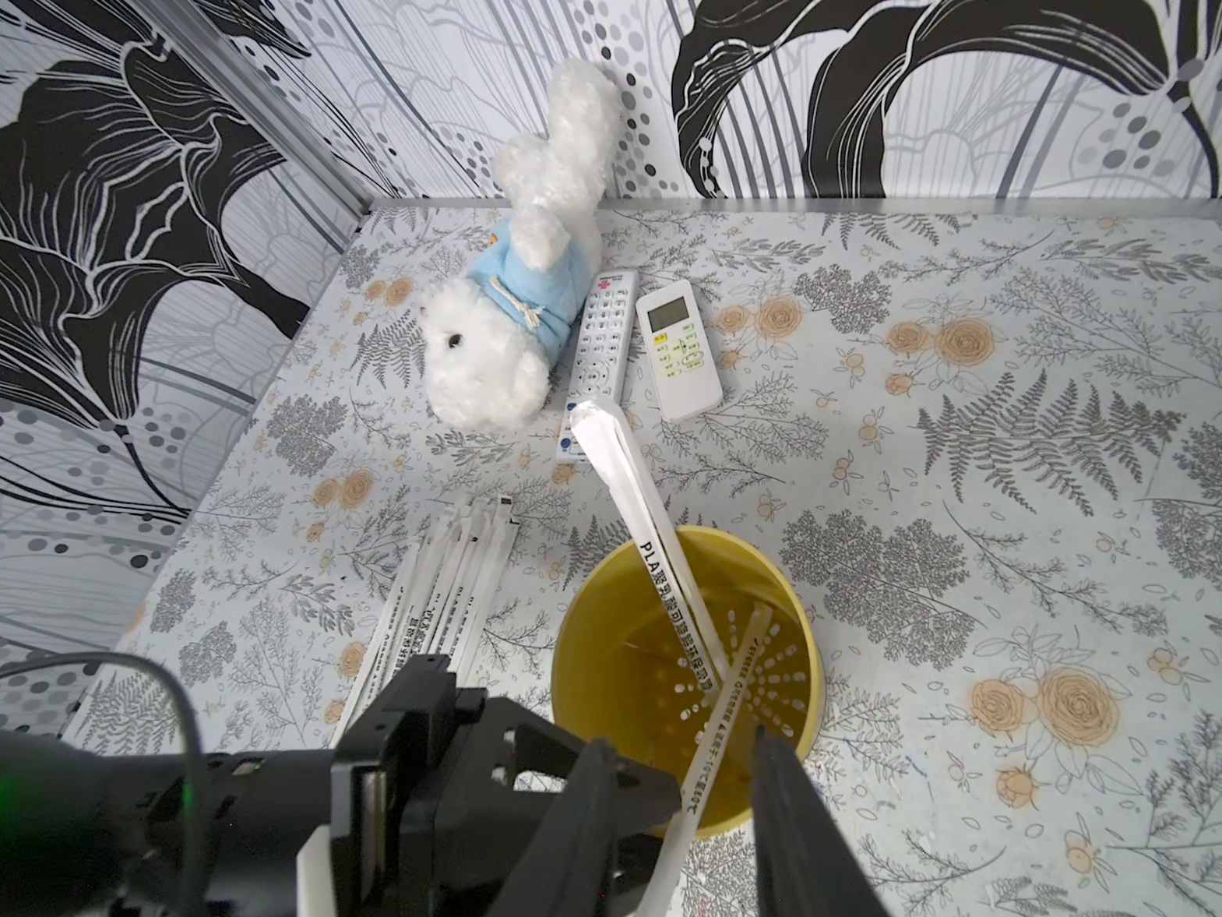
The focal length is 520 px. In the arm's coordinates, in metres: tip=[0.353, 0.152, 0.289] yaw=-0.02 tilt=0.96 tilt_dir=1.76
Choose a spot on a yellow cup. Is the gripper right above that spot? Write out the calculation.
Yellow cup: at (601, 683)
Spot straight below the gripper: (809, 759)
Error right in the image ≈ -0.089 m
Error up in the image ≈ 0.030 m
Image right, in the arm's axes = (cos(yaw), sin(yaw)) = (cos(-0.02), sin(-0.02)) = (1.000, -0.020)
Image up, in the arm's axes = (-sin(yaw), cos(yaw)) = (0.020, 1.000)
Move = error right · image right + error up · image up = -0.089 · (1.000, -0.020) + 0.030 · (0.020, 1.000) = (-0.088, 0.032) m
New position = tip + move = (0.353, 0.152) + (-0.088, 0.032) = (0.265, 0.184) m
Distance to move = √((-0.088)² + 0.032²) = 0.094 m
Lined up (within 0.02 m)? 0.094 ≥ 0.02, so no
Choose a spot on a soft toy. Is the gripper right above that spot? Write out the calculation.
Soft toy: at (498, 319)
Spot straight below the gripper: (809, 759)
Error right in the image ≈ -0.212 m
Error up in the image ≈ 0.292 m
Image right, in the arm's axes = (cos(yaw), sin(yaw)) = (cos(-0.02), sin(-0.02)) = (1.000, -0.020)
Image up, in the arm's axes = (-sin(yaw), cos(yaw)) = (0.020, 1.000)
Move = error right · image right + error up · image up = -0.212 · (1.000, -0.020) + 0.292 · (0.020, 1.000) = (-0.206, 0.296) m
New position = tip + move = (0.353, 0.152) + (-0.206, 0.296) = (0.147, 0.448) m
Distance to move = √((-0.206)² + 0.296²) = 0.361 m
Lined up (within 0.02 m)? 0.361 ≥ 0.02, so no
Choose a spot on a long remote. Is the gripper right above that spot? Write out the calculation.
Long remote: at (607, 322)
Spot straight below the gripper: (809, 759)
Error right in the image ≈ -0.148 m
Error up in the image ≈ 0.327 m
Image right, in the arm's axes = (cos(yaw), sin(yaw)) = (cos(-0.02), sin(-0.02)) = (1.000, -0.020)
Image up, in the arm's axes = (-sin(yaw), cos(yaw)) = (0.020, 1.000)
Move = error right · image right + error up · image up = -0.148 · (1.000, -0.020) + 0.327 · (0.020, 1.000) = (-0.141, 0.330) m
New position = tip + move = (0.353, 0.152) + (-0.141, 0.330) = (0.212, 0.482) m
Distance to move = √((-0.141)² + 0.330²) = 0.359 m
Lined up (within 0.02 m)? 0.359 ≥ 0.02, so no
